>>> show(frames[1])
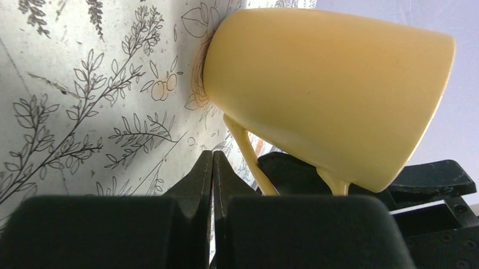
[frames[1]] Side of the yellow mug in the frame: right.
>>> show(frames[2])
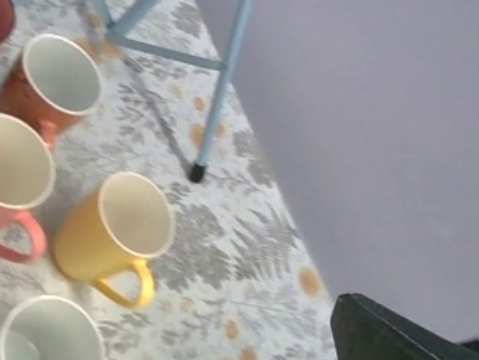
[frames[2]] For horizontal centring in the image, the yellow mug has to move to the right.
